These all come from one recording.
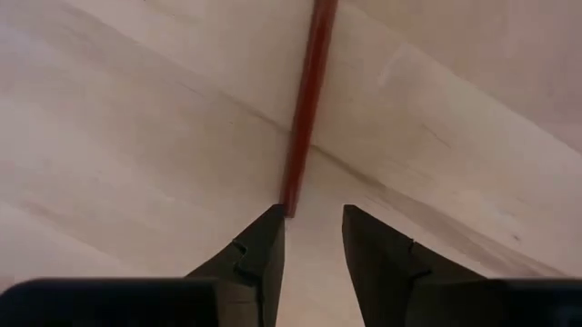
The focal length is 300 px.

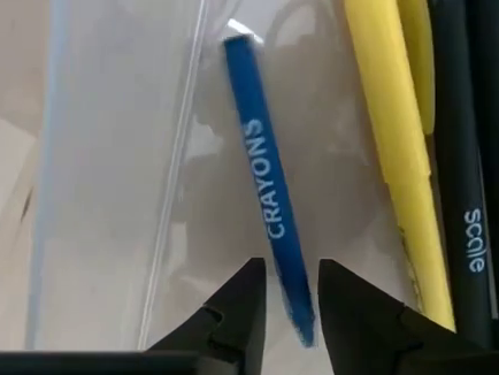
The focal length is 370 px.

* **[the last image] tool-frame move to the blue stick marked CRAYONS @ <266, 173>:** 1 centimeter to the left / 3 centimeters up / 1 centimeter back
